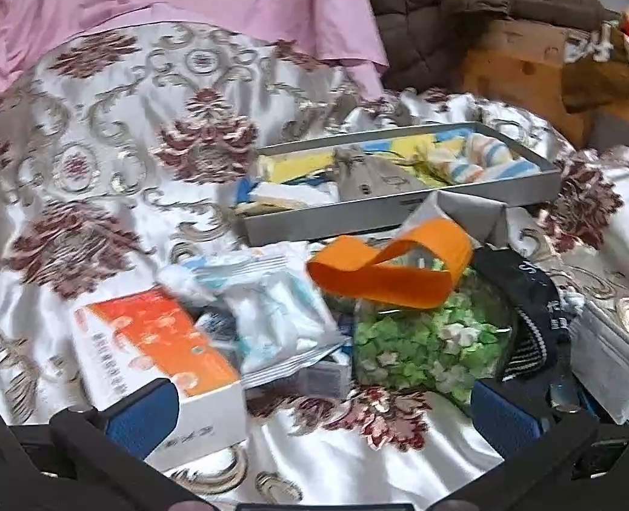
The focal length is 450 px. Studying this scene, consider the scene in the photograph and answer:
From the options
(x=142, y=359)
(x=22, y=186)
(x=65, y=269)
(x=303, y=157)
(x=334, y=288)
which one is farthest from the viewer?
(x=303, y=157)

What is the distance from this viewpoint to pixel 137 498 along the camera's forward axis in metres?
0.060

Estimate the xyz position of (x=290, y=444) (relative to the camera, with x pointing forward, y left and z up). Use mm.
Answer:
(246, 14, -109)

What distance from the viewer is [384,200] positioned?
44.0cm

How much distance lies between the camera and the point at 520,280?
0.883 feet

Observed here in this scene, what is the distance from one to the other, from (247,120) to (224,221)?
0.791 ft

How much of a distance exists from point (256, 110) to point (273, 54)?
0.140m

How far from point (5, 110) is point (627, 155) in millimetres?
922

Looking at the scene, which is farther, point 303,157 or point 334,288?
point 303,157

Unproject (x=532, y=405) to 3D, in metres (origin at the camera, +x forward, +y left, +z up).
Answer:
(0.102, -0.056, -0.038)

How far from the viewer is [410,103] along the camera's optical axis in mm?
750

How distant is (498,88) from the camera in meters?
0.749

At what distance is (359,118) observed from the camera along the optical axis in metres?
0.725

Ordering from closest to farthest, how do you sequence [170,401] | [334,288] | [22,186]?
[170,401] → [334,288] → [22,186]

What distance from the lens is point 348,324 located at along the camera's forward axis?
0.966ft

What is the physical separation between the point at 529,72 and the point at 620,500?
77.5cm

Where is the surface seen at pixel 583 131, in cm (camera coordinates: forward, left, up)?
(59.1, -41.1, 19.5)

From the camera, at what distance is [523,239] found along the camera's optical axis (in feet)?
1.322

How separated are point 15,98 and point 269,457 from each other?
697 millimetres

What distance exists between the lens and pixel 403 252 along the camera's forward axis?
0.249 metres

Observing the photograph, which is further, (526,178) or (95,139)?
(95,139)

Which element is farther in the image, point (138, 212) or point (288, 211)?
point (138, 212)

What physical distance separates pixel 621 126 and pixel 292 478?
626mm
